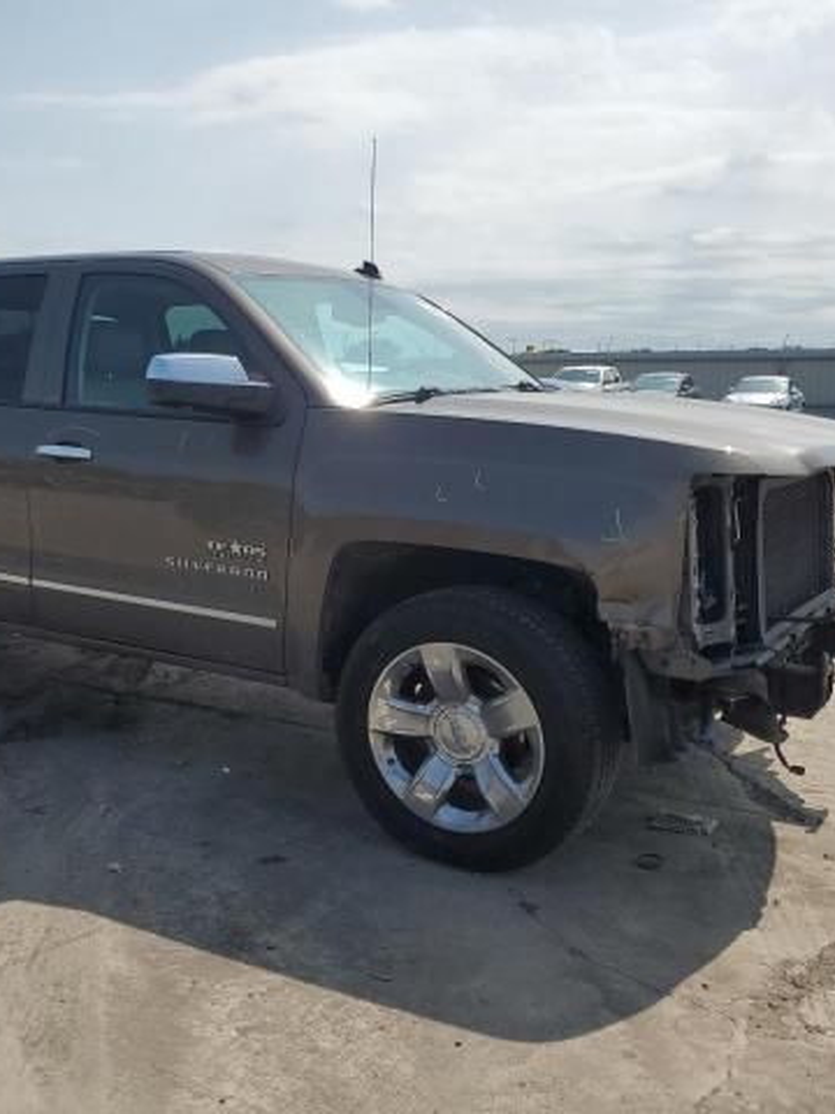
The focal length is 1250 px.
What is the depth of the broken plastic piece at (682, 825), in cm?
436.7
